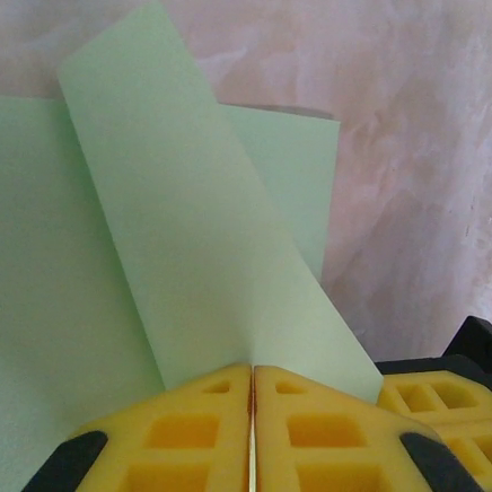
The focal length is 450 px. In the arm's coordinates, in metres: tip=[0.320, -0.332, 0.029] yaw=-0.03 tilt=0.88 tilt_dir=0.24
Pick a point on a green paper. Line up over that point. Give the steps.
Green paper: at (226, 291)
Spot straight below the gripper: (211, 365)
Error right in the picture ≈ -0.006 m (as if seen from straight overhead; perspective puts the point's pixel right of the landing spot)
Error up in the picture ≈ 0.023 m
Picture right, in the arm's axes = (cos(yaw), sin(yaw)) = (cos(-0.03), sin(-0.03)) = (1.000, -0.030)
Picture up, in the arm's axes = (-sin(yaw), cos(yaw)) = (0.030, 1.000)
Move = error right · picture right + error up · picture up = -0.006 · (1.000, -0.030) + 0.023 · (0.030, 1.000) = (-0.005, 0.023) m
New position = tip + move = (0.320, -0.332) + (-0.005, 0.023) = (0.315, -0.309) m
Length of the move = √((-0.005)² + 0.023²) = 0.024 m
Lined up to begin with (within 0.02 m)? 0.024 ≥ 0.02, so no
